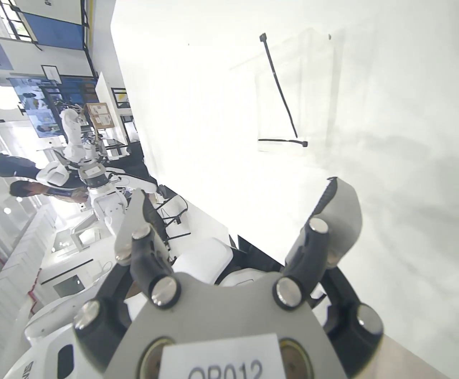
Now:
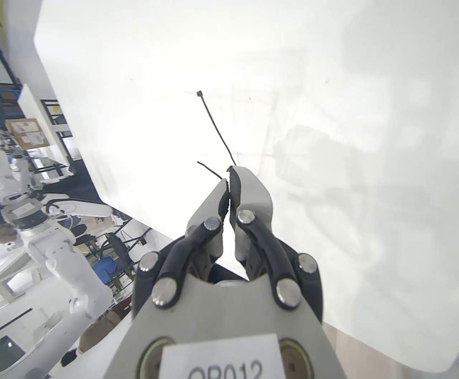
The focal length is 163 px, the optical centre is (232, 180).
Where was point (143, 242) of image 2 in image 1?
[178, 222]
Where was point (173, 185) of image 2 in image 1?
[219, 160]
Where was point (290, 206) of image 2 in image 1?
[366, 187]
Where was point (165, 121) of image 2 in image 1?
[221, 90]
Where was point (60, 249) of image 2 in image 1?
[115, 209]
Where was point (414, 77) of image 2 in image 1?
out of view
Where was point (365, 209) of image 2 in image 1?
out of view
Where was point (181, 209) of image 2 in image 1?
[223, 186]
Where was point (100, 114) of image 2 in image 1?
[158, 90]
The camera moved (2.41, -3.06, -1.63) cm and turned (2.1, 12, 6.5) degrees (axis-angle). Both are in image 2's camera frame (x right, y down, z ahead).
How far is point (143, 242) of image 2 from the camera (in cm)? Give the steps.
Same point in image 1: (178, 222)
Lens distortion: small
Corrected for the turn = (178, 222) rotated by (-2.1, -12, -6.5) degrees = (142, 241)
Shift in x = 142 - 143 = -1 px, too small to triangulate
Estimated depth ≈ 304.5 cm
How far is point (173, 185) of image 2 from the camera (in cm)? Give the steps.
Same point in image 1: (219, 160)
Lens distortion: small
Corrected for the turn = (219, 160) rotated by (-2.1, -12, -6.5) degrees = (182, 169)
Shift in y = 169 - 185 = -16 px
Pixels from centre = 169 - 180 = -11 px
Depth = (focal length × move down - pixels from centre × move ahead) / shift = (163 × (-3.06) - (-11) × (-1.63)) / (-16) = (-498.78 - 17.93) / (-16) = -516.71 / (-16) = 32.3 cm
